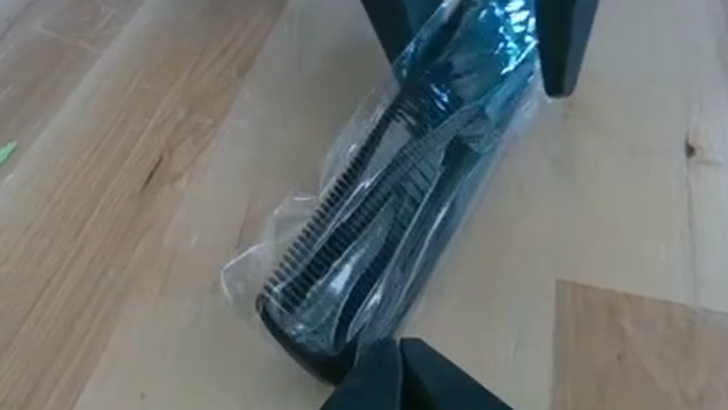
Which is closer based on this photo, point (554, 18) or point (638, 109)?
point (554, 18)

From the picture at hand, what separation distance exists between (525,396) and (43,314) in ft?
0.323

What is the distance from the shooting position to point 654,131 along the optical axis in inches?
6.21

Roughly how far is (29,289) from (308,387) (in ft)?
0.209

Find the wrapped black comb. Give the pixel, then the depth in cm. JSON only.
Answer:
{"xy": [392, 213], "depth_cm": 12.3}

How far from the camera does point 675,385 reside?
4.39 inches

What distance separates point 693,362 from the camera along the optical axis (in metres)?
0.115

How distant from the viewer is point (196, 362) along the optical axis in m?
0.110

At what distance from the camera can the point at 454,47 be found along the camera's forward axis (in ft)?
0.465

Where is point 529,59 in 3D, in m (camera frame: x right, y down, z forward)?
(0.041, -0.036, 0.148)

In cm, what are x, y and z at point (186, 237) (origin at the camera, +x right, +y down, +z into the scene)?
(-4.0, 0.8, 12.9)

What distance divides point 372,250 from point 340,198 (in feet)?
0.047

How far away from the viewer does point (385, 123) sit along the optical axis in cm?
13.4

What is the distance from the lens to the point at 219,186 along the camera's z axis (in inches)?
5.47

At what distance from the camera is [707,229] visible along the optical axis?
13.7 centimetres

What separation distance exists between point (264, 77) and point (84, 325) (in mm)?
84

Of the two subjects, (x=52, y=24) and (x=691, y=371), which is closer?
(x=691, y=371)

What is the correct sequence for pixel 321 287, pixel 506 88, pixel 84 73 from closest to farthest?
pixel 321 287, pixel 506 88, pixel 84 73
